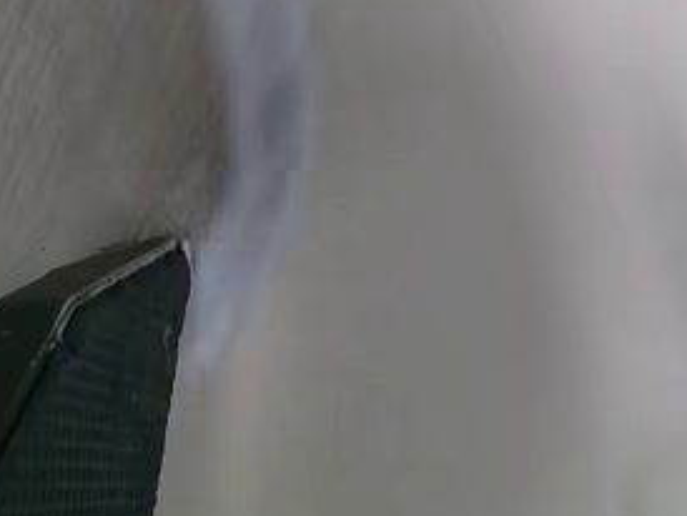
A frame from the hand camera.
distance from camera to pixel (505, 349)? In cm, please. 13.7 cm
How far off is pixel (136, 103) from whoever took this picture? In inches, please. 4.1 in
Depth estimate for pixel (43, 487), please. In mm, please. 68 mm
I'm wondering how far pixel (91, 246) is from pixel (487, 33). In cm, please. 6.7 cm
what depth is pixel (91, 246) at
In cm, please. 10.2 cm
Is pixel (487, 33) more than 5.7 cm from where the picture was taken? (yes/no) Yes
